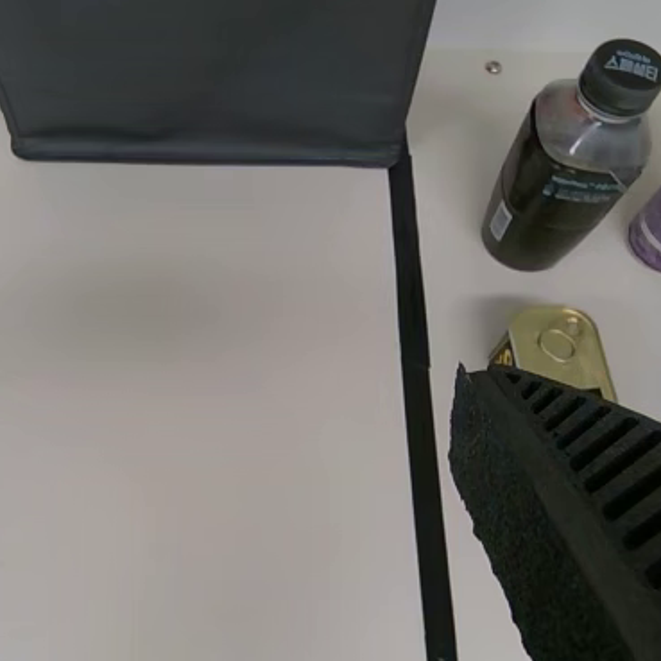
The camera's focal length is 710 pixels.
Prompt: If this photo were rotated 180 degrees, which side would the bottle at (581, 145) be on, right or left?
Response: Left.

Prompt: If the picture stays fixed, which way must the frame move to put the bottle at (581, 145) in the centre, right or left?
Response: Right.

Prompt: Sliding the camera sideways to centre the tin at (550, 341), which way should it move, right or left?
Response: Right.

